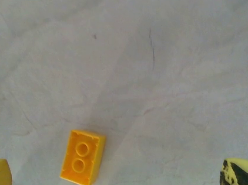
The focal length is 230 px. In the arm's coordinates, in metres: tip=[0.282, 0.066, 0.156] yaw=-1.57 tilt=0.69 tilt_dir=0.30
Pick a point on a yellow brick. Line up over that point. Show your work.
Yellow brick: pixel (83, 157)
Where the gripper would land: (149, 146)
Gap right in the picture ≈ -0.062 m
Gap up in the picture ≈ -0.010 m
Picture right, in the arm's axes = (cos(yaw), sin(yaw)) = (cos(-1.57), sin(-1.57)) = (0.001, -1.000)
Picture up, in the arm's axes = (-sin(yaw), cos(yaw)) = (1.000, 0.001)
Move = gap right × picture right + gap up × picture up = -0.062 × (0.001, -1.000) + (-0.010) × (1.000, 0.001) = (-0.010, 0.062) m
Target = tip + move = (0.282, 0.066) + (-0.010, 0.062) = (0.272, 0.128) m
Distance to move = √((-0.010)² + 0.062²) = 0.063 m
Lined up already (within 0.02 m)? 0.063 ≥ 0.02, so no
